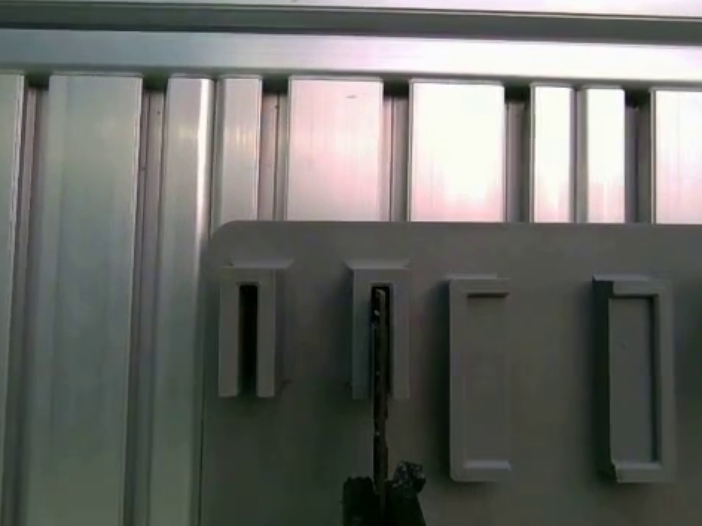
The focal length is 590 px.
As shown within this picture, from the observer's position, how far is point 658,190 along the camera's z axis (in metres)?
0.192

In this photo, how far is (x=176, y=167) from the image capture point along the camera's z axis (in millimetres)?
186

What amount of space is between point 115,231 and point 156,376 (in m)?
0.048

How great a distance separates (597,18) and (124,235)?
16.9 centimetres

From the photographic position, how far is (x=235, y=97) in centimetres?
18.7

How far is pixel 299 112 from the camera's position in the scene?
0.188m

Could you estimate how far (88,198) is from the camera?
18.5 centimetres

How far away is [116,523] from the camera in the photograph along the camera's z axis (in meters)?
0.185

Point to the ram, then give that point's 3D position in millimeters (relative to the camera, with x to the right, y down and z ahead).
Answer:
[377,375], at (7, 30, 162)

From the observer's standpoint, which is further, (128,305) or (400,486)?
(128,305)

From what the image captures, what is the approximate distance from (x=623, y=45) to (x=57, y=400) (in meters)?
0.216

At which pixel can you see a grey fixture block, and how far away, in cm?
(362,345), 16.9 cm

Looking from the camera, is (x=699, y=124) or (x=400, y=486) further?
(x=699, y=124)

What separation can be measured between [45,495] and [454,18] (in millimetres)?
201

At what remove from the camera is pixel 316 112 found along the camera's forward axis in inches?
7.39

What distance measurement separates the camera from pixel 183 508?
0.608ft

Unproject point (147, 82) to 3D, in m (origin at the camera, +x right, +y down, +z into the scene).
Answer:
(-0.066, -0.059, 0.188)

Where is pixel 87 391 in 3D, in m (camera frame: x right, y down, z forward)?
(-0.083, 0.041, 0.184)
